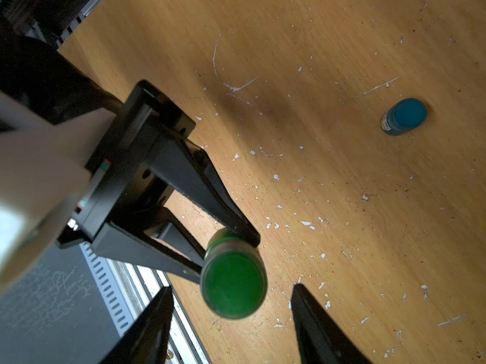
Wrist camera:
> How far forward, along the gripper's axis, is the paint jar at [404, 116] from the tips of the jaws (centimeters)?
Roughly 17.5 cm
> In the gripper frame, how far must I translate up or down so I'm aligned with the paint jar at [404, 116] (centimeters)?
Up 4.5 cm
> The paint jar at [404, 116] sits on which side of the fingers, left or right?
Right
